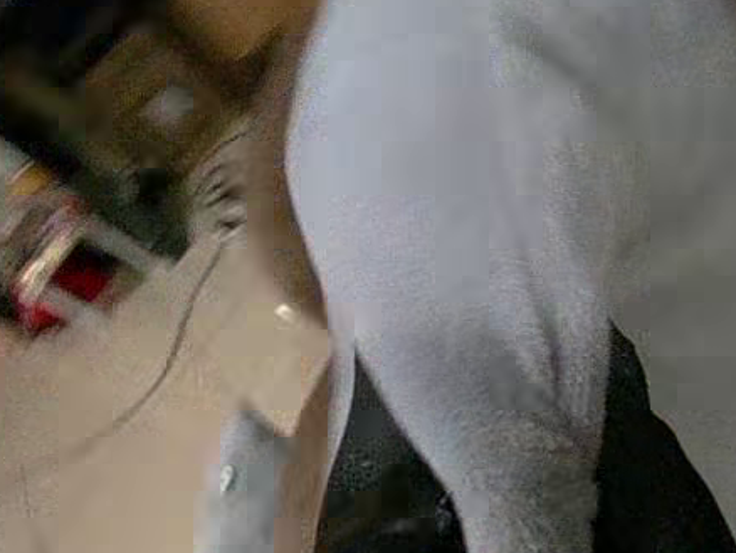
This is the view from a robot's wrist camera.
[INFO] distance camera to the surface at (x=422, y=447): 61 mm
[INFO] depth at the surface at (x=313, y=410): 756 mm
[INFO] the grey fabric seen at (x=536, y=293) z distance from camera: 64 mm
